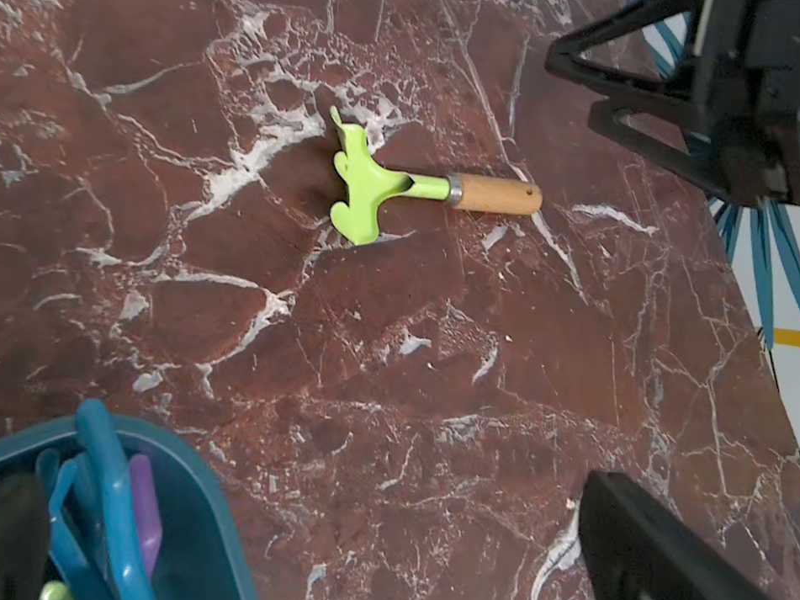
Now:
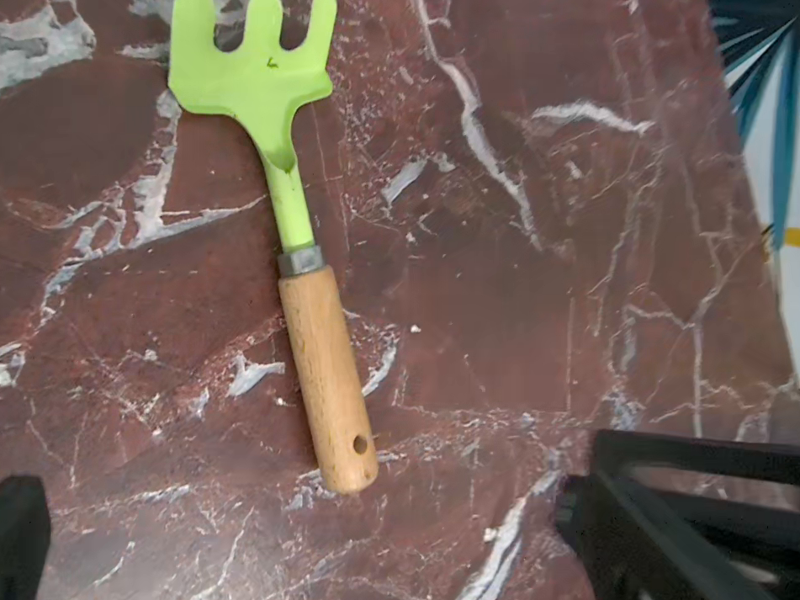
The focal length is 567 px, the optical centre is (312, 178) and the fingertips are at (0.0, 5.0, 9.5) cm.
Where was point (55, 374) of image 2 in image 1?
[310, 314]
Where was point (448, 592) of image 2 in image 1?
[545, 538]
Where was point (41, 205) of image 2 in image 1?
[301, 214]
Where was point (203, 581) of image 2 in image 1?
[390, 473]
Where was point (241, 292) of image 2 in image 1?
[404, 289]
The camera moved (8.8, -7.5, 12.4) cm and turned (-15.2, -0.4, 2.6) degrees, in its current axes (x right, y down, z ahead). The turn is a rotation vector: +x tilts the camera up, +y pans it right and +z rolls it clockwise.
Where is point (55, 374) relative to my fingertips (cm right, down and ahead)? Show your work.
In image 1: (310, 314)
Lens distortion: small
Corrected for the turn = (310, 314) rotated by (15.2, 0.4, -2.6) degrees = (317, 161)
Shift in x = 317 - 55 = 262 px
Pixels from centre = 317 - 312 = 5 px
Depth = (focal length · move right - pixels from centre · move ahead) / shift = (567 · 8.8 - 5 · 12.4) / 262 = (4989.6 - 62) / 262 = 4927.6 / 262 = 18.8 cm
Right of the camera ≈ -8.5 cm
Down from the camera ≈ 6.1 cm
From the fingertips = (right, down, depth) - fingertips = (-8.5, 6.1, 18.8) - (0.0, 5.0, 9.5) = (-8.5, 1.1, 9.3) cm
Between the fingers? no
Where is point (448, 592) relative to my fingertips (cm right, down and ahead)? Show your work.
In image 1: (545, 538)
Lens distortion: small
Corrected for the turn = (545, 538) rotated by (15.2, 0.4, -2.6) degrees = (534, 345)
Shift in y = 345 - 592 = -247 px
Pixels from centre = 345 - 178 = 167 px
Depth = (focal length · move down - pixels from centre · move ahead) / shift = (567 · (-7.5) - 167 · 12.4) / (-247) = (-4252.5 - 2070.8) / (-247) = -6323.3 / (-247) = 25.6 cm
Right of the camera ≈ 6.2 cm
Down from the camera ≈ 17.5 cm
From the fingertips = (right, down, depth) - fingertips = (6.2, 17.5, 25.6) - (0.0, 5.0, 9.5) = (6.2, 12.5, 16.1) cm
Between the fingers? no
